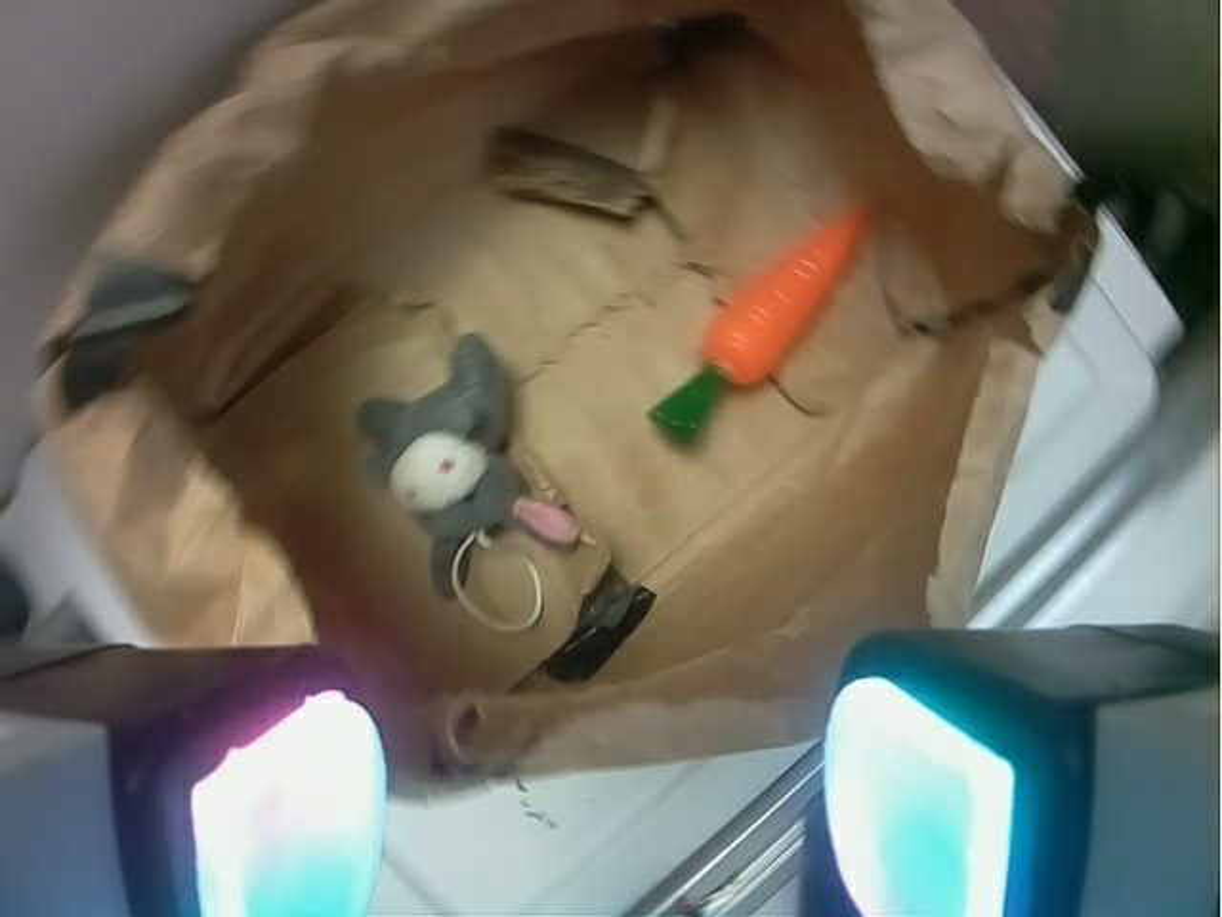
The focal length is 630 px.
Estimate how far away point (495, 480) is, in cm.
21.4
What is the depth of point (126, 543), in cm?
13.3
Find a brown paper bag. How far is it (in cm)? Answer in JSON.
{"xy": [337, 218], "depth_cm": 22.8}
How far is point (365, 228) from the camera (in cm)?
23.7
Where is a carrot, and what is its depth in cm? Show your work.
Pixel: (757, 329)
Endpoints: (735, 296), (795, 343)
Span in the image = √((795 − 735)² + (343 − 296)²) = 76 px
Physical span ≈ 2.9 cm
Distance = focal length × physical span ÷ span in the image = 630 × 2.9 ÷ 76 = 24.0 cm
